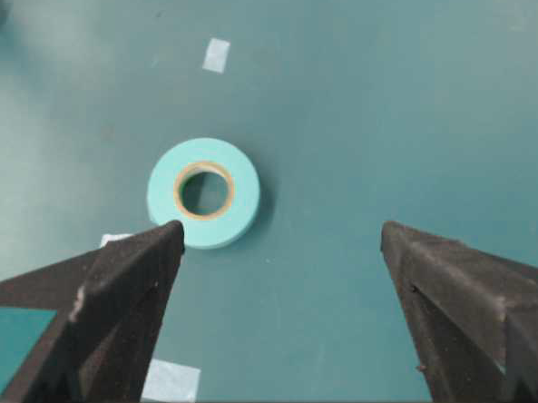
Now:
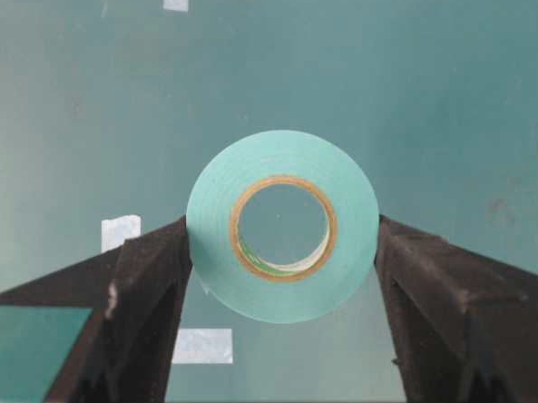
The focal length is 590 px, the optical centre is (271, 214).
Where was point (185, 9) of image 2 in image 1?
[220, 71]
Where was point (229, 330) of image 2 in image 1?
[198, 371]
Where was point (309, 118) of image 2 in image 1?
[313, 175]
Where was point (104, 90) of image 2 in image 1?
[137, 124]
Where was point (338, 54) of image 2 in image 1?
[348, 124]
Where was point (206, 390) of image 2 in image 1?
out of view
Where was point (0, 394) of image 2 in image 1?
on the gripper
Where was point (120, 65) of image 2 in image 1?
[155, 106]
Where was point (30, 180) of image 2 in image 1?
[51, 188]
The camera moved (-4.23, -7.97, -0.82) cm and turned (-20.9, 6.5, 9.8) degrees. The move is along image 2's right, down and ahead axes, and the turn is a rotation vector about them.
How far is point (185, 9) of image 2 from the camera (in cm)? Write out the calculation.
In image 1: (220, 71)
Lens distortion: small
Without the rotation = (220, 71) rotated by (20.9, -6.5, -9.8) degrees = (86, -177)
Disparity in y = -177 - 9 = -186 px
Pixels from centre = -177 - 214 = -391 px
Depth = (focal length * move down - pixels from centre * move ahead) / disparity = (590 * (-7.97) - (-391) * (-0.82)) / (-186) = (-4702.3 - 320.62) / (-186) = -5022.92 / (-186) = 27.0 cm
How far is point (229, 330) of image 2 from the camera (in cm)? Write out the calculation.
In image 1: (198, 371)
Lens distortion: small
Without the rotation = (198, 371) rotated by (20.9, -6.5, -9.8) degrees = (141, 169)
Disparity in y = 169 - 330 = -161 px
Pixels from centre = 169 - 214 = -45 px
Depth = (focal length * move down - pixels from centre * move ahead) / disparity = (590 * (-7.97) - (-45) * (-0.82)) / (-161) = (-4702.3 - 36.9) / (-161) = -4739.2 / (-161) = 29.4 cm
